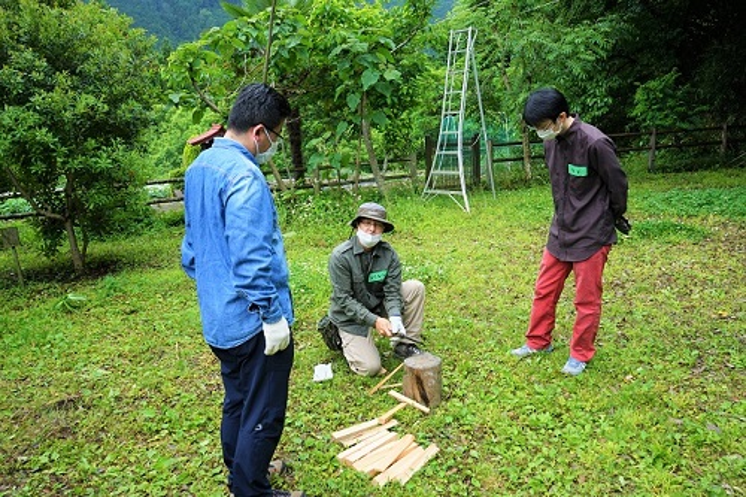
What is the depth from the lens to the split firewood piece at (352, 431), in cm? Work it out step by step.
Edge pixels: (332, 438), (379, 421)
True size across the view ≈ 31.2 cm
Apparent size = sqrt((379 - 332)^2 + (438 - 421)^2) = 50 px
Focal length ≈ 530 px
Depth = focal length * true size / apparent size = 530 * 31.2 / 50 = 330.7 cm
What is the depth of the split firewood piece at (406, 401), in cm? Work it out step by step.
Edge pixels: (388, 391), (429, 412)
True size across the view ≈ 31.5 cm
Apparent size = sqrt((429 - 388)^2 + (412 - 391)^2) = 46 px
Depth = focal length * true size / apparent size = 530 * 31.5 / 46 = 362.9 cm
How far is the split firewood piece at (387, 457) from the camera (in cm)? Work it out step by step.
Edge pixels: (357, 470), (414, 437)
True size across the view ≈ 38.0 cm
Apparent size = sqrt((414 - 357)^2 + (470 - 437)^2) = 66 px
Depth = focal length * true size / apparent size = 530 * 38.0 / 66 = 305.2 cm
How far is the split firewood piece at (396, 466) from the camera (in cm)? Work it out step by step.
Edge pixels: (377, 483), (423, 448)
True size across the view ≈ 33.0 cm
Apparent size = sqrt((423 - 377)^2 + (483 - 448)^2) = 58 px
Depth = focal length * true size / apparent size = 530 * 33.0 / 58 = 301.6 cm
